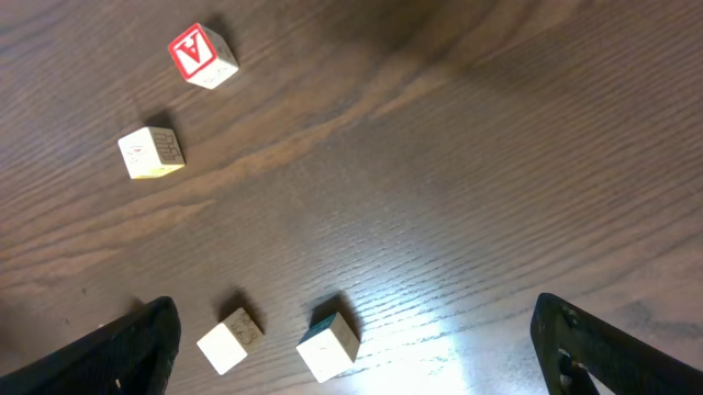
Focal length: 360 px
distance left right from fingers to the block near x=201, y=54 in centimeters?
10.1 cm left
What's the along-axis gap between the gripper tips and the block near x=201, y=54 in centimeters?
Approx. 18.7 cm
wrist view, fingers at the block near x=201, y=54, up or down?
Up
